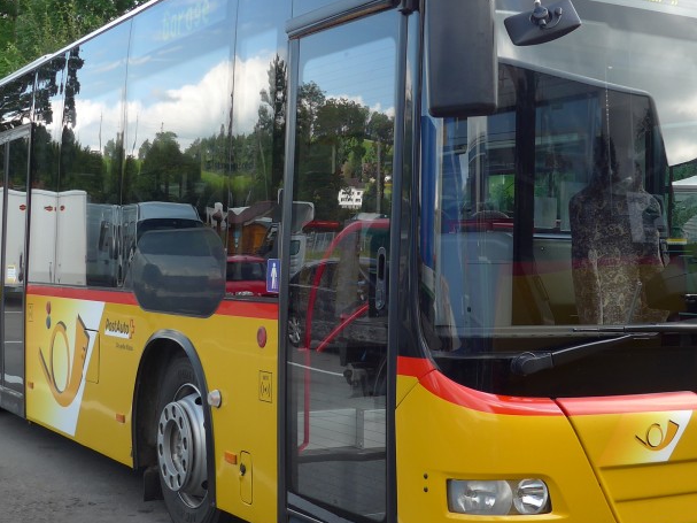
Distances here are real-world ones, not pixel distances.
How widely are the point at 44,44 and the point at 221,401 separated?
19706 millimetres

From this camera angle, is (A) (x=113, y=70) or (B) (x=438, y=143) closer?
(B) (x=438, y=143)

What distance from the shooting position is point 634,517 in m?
4.34

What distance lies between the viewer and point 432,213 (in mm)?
4361

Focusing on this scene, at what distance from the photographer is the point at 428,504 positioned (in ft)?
14.1

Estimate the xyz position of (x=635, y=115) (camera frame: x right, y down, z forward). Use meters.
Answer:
(1.13, -0.57, 4.51)

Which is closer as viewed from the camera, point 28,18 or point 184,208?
point 184,208

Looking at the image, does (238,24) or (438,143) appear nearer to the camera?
(438,143)

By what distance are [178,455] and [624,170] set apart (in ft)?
10.8

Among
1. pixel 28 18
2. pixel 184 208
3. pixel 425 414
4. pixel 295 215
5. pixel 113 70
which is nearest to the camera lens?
pixel 425 414

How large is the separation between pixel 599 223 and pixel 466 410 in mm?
898

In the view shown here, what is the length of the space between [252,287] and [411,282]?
1.59 metres

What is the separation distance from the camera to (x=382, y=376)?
15.3 feet

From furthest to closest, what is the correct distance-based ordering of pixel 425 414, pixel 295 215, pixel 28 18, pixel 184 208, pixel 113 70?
1. pixel 28 18
2. pixel 113 70
3. pixel 184 208
4. pixel 295 215
5. pixel 425 414

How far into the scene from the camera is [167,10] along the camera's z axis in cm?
745

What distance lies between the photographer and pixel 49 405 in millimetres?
9103

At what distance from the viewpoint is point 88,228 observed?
27.4 feet

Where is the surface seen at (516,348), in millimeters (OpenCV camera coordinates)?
(614, 320, 4252)

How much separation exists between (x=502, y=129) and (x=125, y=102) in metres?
4.18

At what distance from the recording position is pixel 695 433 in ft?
14.5

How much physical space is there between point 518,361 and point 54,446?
6714 mm

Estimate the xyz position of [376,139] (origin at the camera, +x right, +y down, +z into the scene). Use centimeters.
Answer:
(12, -50, 483)

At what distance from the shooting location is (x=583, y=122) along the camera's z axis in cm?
443
